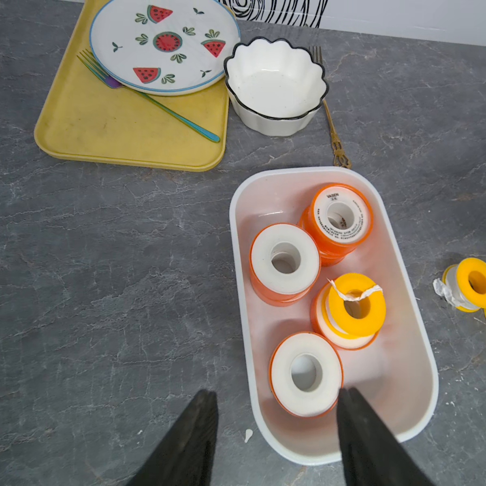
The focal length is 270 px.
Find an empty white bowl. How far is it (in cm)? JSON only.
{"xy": [272, 84], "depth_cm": 40.6}
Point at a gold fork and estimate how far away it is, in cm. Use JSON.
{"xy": [332, 126], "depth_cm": 40.2}
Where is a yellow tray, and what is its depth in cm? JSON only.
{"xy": [126, 126], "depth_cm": 35.3}
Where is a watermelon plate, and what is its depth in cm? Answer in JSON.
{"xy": [193, 59], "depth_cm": 39.5}
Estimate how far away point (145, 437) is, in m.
0.247
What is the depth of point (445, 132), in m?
0.438
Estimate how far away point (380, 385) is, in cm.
28.5
